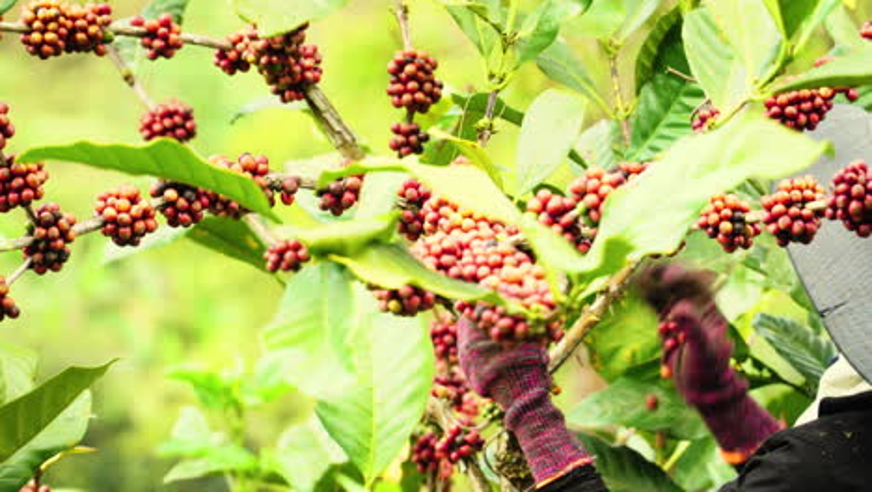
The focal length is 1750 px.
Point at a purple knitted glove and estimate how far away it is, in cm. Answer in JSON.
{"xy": [705, 360], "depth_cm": 185.9}
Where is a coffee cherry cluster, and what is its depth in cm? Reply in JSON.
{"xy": [274, 60], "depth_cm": 136.4}
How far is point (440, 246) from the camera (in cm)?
116.7
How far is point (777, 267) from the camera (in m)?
1.958
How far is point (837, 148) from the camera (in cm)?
159.4
